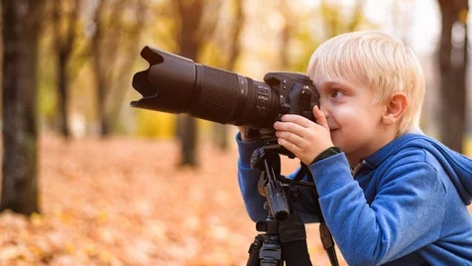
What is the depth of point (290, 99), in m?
1.714
